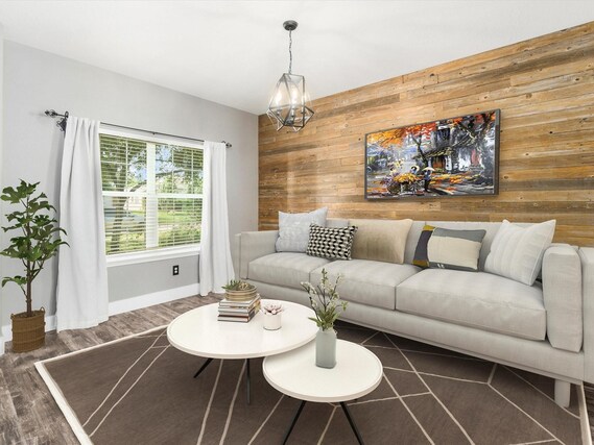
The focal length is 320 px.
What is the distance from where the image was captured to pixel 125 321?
119 inches

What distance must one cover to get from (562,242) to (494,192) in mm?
608

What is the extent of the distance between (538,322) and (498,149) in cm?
160

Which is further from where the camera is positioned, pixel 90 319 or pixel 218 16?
pixel 90 319

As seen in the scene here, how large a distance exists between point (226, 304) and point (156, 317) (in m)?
1.55

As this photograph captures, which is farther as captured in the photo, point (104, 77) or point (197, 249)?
point (197, 249)

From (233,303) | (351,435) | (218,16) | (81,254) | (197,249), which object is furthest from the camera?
(197,249)

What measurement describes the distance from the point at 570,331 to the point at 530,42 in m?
2.30

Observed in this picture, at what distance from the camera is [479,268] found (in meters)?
2.60

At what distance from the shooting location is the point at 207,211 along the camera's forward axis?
4.00m

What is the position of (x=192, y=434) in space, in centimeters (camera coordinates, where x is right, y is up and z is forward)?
(-50, -100, 151)

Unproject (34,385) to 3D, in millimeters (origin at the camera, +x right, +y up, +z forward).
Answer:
(-1605, -997, 1906)

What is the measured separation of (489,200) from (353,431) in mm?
2327

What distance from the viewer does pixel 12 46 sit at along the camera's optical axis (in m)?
2.56

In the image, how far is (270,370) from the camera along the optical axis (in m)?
1.46

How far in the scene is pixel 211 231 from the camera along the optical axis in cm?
401

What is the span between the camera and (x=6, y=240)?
98.4 inches

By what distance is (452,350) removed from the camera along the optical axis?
2.28 metres

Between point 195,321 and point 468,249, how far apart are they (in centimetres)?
208

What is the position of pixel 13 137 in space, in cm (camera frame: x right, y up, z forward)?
(-234, 71, 256)

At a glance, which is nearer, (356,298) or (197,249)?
(356,298)

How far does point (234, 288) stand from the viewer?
2042mm

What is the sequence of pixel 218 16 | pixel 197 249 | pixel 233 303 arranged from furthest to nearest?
pixel 197 249 → pixel 218 16 → pixel 233 303
